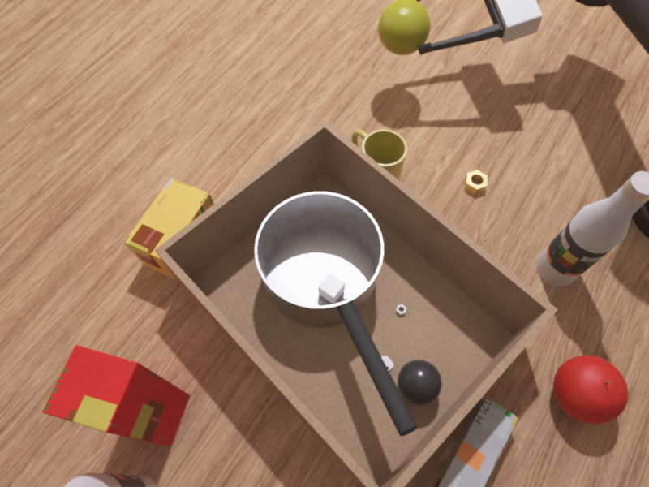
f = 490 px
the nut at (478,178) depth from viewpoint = 31.4 inches
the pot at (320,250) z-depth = 29.3 inches
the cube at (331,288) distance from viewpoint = 27.0 inches
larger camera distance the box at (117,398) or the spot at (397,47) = the spot at (397,47)
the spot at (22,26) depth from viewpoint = 38.3 inches
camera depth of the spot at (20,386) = 26.2 inches
